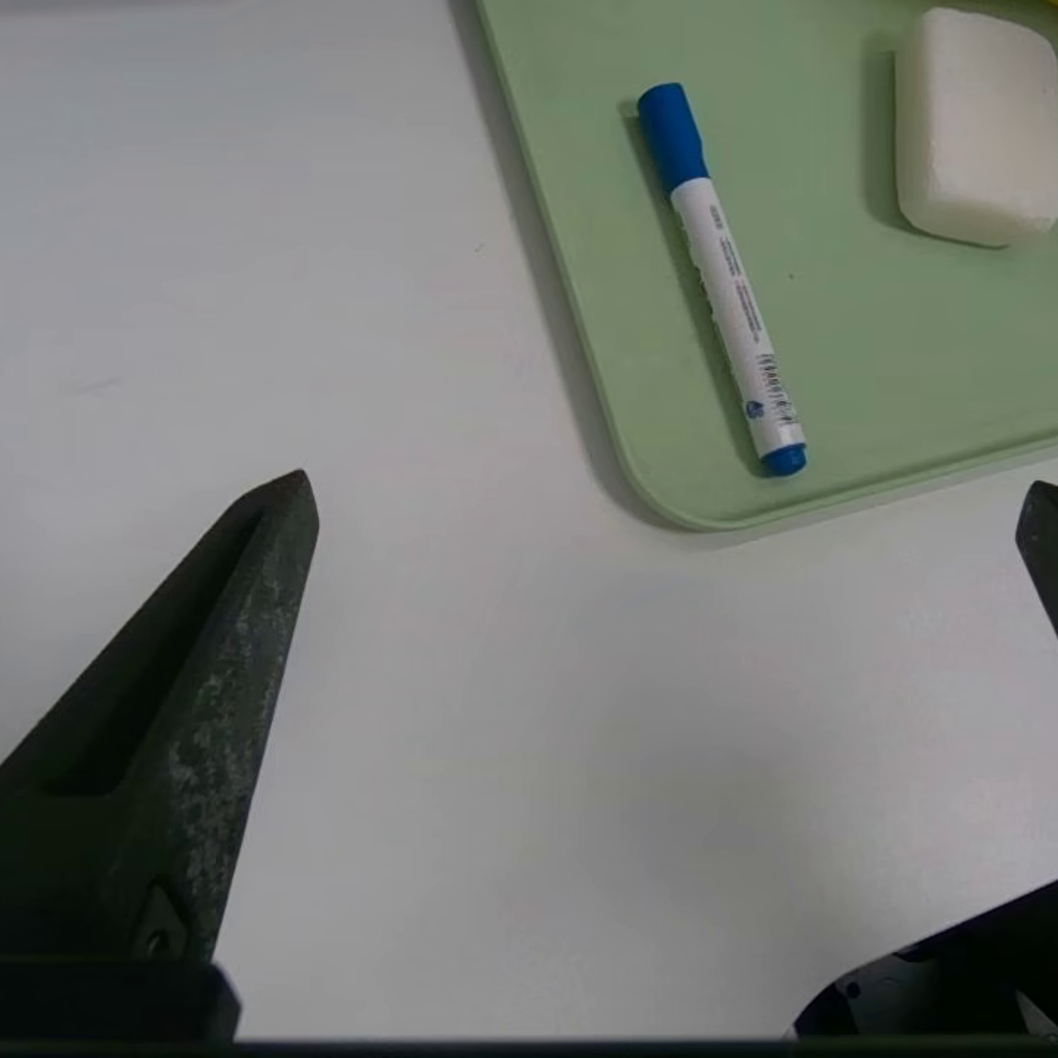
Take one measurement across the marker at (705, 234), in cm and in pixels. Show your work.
True span ≈ 14.5 cm
Edges: (655, 88), (789, 475)
Span in the image = √((789 - 655)² + (475 - 88)²) = 410 px
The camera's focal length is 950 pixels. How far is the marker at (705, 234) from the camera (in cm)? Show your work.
Distance from the camera = focal length × true span / span in the image = 950 × 14.5 / 410 = 33.6 cm
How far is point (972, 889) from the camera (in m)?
0.311
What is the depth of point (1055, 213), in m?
0.350
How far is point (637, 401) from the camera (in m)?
0.319
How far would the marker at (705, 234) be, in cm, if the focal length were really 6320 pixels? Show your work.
Distance from the camera = focal length × true span / span in the image = 6320 × 14.5 / 410 = 223.5 cm
